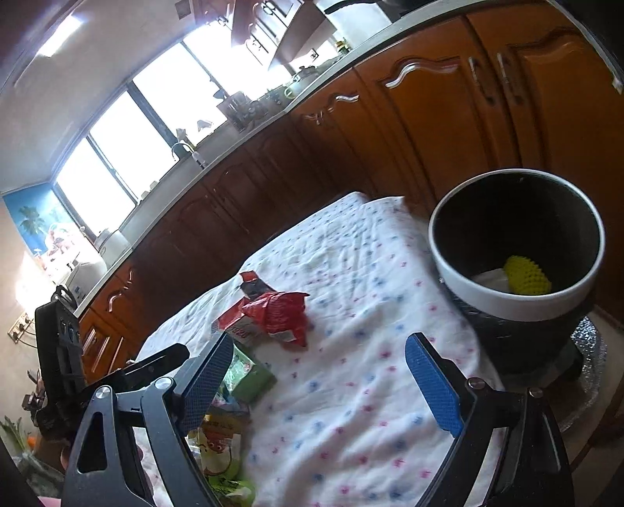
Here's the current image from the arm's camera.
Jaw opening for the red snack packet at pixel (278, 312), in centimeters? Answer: I'd estimate 6.9 cm.
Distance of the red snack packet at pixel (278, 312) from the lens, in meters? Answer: It's roughly 0.266 m from the lens.
